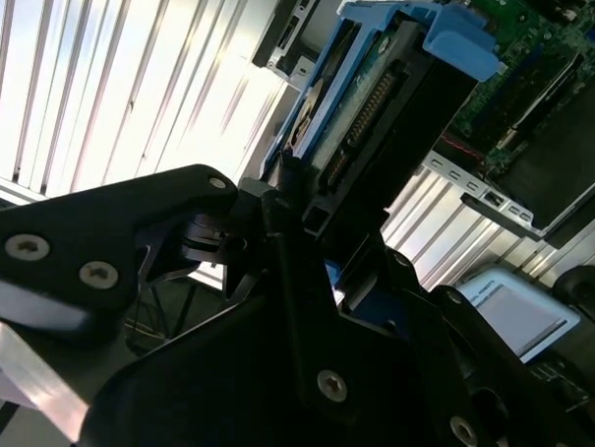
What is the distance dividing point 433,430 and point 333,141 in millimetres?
93

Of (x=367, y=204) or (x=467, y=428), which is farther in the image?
(x=367, y=204)

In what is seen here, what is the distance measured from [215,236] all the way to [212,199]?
0.011 meters

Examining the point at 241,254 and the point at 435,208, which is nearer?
the point at 241,254

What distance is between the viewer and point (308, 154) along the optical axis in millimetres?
162

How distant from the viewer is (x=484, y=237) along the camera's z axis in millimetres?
608

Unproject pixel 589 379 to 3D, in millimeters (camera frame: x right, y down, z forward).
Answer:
(1510, 806, 2009)

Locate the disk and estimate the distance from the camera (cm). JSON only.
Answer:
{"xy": [362, 101], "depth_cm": 12.1}

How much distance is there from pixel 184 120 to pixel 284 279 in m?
0.484

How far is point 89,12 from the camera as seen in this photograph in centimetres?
45.4

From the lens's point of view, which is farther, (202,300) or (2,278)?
(202,300)

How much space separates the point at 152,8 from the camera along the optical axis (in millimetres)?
450

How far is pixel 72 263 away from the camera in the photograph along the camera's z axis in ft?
0.224

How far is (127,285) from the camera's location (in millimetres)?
70

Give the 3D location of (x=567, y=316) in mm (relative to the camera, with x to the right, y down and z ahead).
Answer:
(451, 155, 646)

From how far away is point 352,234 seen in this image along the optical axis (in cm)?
13.2

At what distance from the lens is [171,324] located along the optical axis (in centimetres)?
160.5

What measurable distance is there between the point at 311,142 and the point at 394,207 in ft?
1.456
